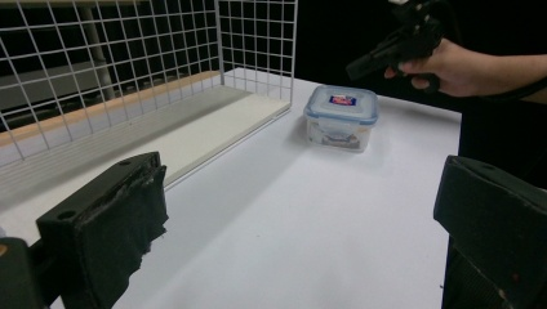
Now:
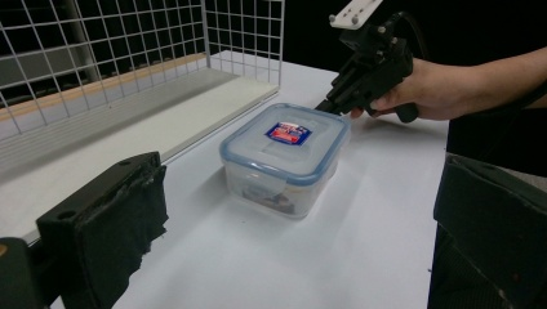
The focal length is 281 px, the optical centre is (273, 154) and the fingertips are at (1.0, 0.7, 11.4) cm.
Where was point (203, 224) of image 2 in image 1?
[218, 238]
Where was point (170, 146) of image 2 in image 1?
[181, 165]
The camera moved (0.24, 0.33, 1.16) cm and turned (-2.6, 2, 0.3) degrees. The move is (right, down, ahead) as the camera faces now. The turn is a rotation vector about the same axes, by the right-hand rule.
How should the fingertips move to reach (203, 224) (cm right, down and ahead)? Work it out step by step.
Match in image 1: (218, 238)
Lens distortion: small
With the camera's turn undone = (218, 238) rotated by (2.6, -2, -0.3) degrees = (209, 225)
Parallax in x = 209 - 203 = 6 px, too small to triangulate
Depth by eye ≈ 23.2 cm
Right of the camera = (x - centre x) * depth / focal length = (203 - 273) * 23.2 / 281 = -5.8 cm
Down from the camera = (y - centre y) * depth / focal length = (224 - 154) * 23.2 / 281 = 5.8 cm
From the fingertips = (right, down, depth) - fingertips = (-5.8, 5.8, 23.2) - (1.0, 0.7, 11.4) = (-6.8, 5.1, 11.8) cm
If I closed now, would that point be between the fingertips? no
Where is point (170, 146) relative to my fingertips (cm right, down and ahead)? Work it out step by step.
Match in image 1: (181, 165)
Lens distortion: small
With the camera's turn undone = (181, 165) rotated by (2.6, -2, -0.3) degrees = (170, 153)
Parallax in y = 153 - 146 = 7 px, too small to triangulate
Depth by eye ≈ 30.2 cm
Right of the camera = (x - centre x) * depth / focal length = (170 - 273) * 30.2 / 281 = -11.1 cm
Down from the camera = (y - centre y) * depth / focal length = (146 - 154) * 30.2 / 281 = -0.9 cm
From the fingertips = (right, down, depth) - fingertips = (-11.1, -0.9, 30.2) - (1.0, 0.7, 11.4) = (-12.1, -1.6, 18.8) cm
If I closed now, would that point be between the fingertips? no
